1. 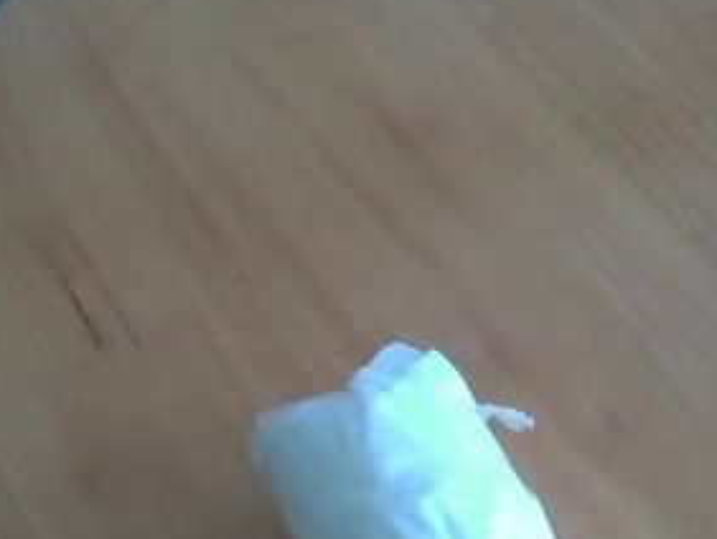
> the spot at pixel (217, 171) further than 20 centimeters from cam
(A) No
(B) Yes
B
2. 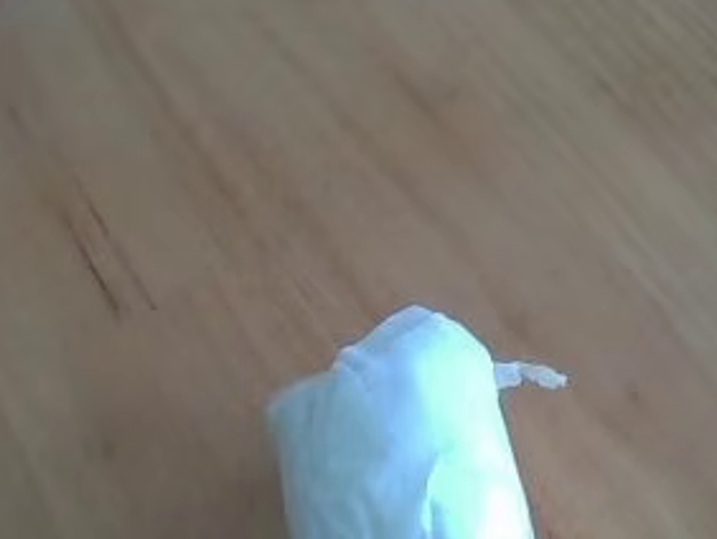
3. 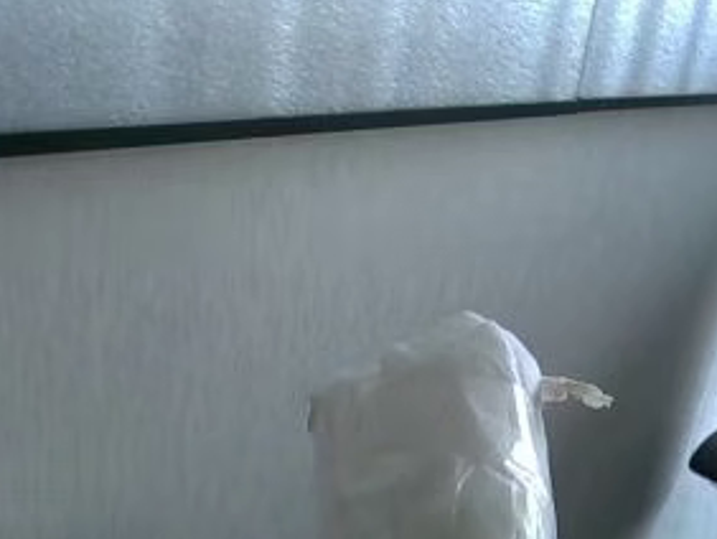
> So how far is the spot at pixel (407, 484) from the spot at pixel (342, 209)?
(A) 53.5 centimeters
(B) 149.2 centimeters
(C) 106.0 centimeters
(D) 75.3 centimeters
A
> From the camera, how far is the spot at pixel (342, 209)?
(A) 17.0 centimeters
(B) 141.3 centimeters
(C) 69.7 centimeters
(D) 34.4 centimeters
C
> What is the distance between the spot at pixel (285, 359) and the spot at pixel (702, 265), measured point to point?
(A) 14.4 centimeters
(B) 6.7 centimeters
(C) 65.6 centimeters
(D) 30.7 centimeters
C
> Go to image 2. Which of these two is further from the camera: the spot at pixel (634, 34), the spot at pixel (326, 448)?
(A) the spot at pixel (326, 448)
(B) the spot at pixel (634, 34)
B
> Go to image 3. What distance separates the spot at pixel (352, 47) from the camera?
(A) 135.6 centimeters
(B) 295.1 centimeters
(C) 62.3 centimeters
C
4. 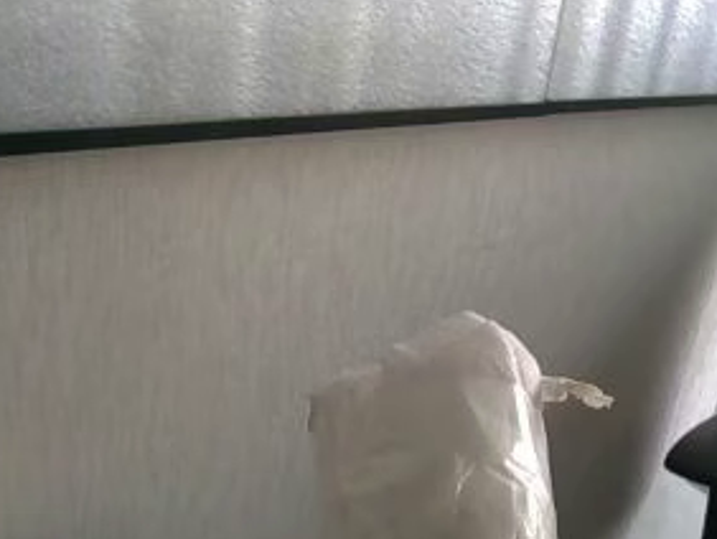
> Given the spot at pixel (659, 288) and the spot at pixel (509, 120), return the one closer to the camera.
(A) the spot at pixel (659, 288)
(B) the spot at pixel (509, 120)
B
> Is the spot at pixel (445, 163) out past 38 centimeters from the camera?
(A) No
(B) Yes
B
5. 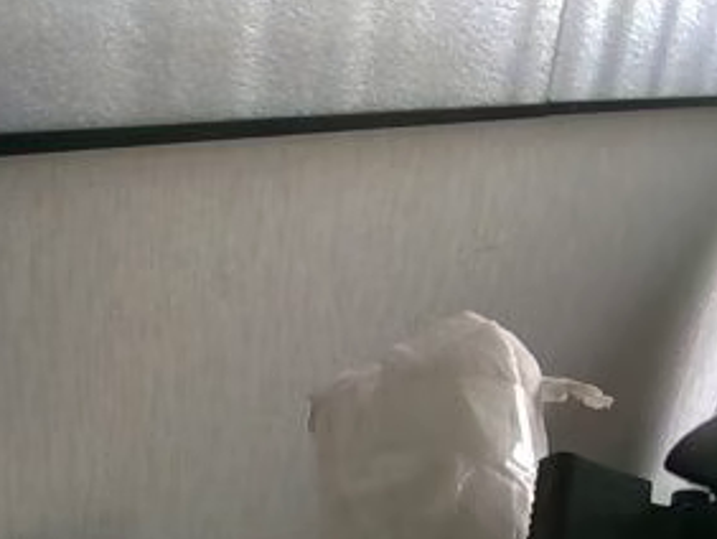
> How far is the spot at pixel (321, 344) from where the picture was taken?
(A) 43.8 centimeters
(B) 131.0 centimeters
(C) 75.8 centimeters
C
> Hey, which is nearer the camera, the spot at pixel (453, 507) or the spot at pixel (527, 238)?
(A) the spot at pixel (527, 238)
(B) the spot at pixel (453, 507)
B
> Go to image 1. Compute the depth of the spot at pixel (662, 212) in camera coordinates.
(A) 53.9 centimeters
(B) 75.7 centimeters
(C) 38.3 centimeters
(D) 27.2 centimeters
D
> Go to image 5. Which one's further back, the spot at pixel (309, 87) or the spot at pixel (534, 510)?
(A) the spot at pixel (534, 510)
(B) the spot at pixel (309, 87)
B
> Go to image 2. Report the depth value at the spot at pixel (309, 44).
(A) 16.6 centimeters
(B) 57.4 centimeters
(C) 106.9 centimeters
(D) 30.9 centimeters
D
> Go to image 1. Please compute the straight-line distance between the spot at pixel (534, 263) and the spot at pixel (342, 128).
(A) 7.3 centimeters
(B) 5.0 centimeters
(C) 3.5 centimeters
A
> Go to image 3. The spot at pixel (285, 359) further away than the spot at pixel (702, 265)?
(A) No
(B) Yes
A
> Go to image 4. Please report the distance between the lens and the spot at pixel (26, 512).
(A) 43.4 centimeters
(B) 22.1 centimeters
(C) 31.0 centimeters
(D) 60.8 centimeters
D
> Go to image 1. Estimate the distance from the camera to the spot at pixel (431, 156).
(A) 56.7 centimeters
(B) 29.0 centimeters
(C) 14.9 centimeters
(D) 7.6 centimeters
B
